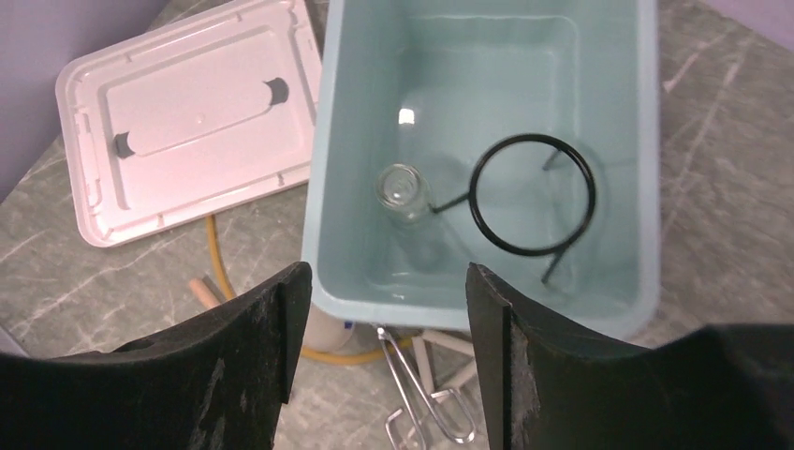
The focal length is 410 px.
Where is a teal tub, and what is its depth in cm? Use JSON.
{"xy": [453, 74], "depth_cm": 41.5}
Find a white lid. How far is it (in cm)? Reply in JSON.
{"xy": [188, 102], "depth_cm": 44.1}
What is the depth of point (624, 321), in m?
0.23
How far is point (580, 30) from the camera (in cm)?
36.3
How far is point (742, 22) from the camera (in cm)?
39.1
